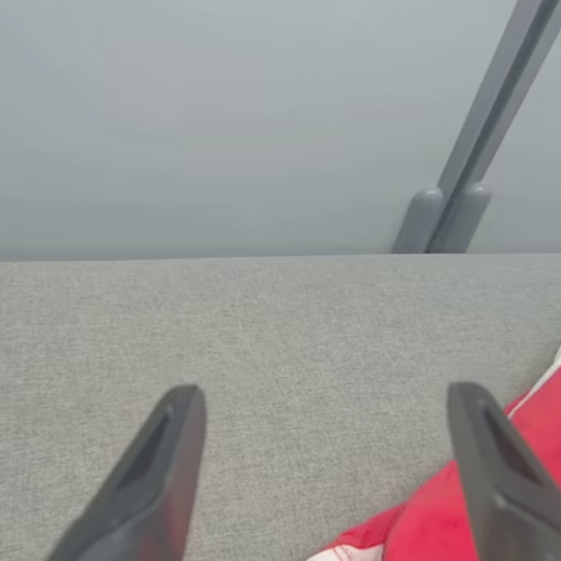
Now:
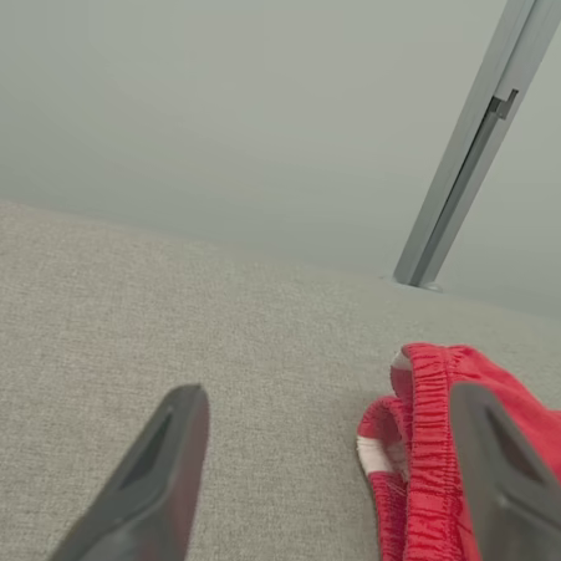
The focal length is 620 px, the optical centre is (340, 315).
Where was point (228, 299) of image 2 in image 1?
[340, 397]
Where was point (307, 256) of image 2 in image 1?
[345, 182]
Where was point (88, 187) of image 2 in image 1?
[90, 152]
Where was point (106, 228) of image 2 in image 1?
[167, 297]
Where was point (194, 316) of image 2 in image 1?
[319, 450]
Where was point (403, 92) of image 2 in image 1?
out of view
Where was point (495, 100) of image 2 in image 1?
out of view
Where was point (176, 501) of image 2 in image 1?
on the gripper
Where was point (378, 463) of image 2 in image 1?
out of view
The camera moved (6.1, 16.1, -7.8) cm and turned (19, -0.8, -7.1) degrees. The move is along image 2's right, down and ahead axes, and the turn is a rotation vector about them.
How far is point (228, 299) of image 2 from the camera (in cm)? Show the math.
Match in image 1: (340, 397)
Lens distortion: small
With the camera's turn undone = (340, 397) rotated by (-19, 0.8, 7.1) degrees = (324, 624)
Parallax in y = 624 - 299 = 325 px
Pixels from centre = 624 - 315 = 309 px
Depth = (focal length * move down - pixels from centre * move ahead) / parallax = (620 * 16.1 - 309 * (-7.8)) / 325 = (9982 - (-2410.2)) / 325 = 12392.2 / 325 = 38.1 cm
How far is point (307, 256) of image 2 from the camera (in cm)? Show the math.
Match in image 1: (345, 182)
Lens distortion: small
With the camera's turn undone = (345, 182) rotated by (-19, 0.8, 7.1) degrees = (357, 392)
Parallax in y = 392 - 256 = 136 px
Pixels from centre = 392 - 315 = 77 px
Depth = (focal length * move down - pixels from centre * move ahead) / parallax = (620 * 16.1 - 77 * (-7.8)) / 136 = (9982 - (-600.6)) / 136 = 10582.6 / 136 = 77.8 cm
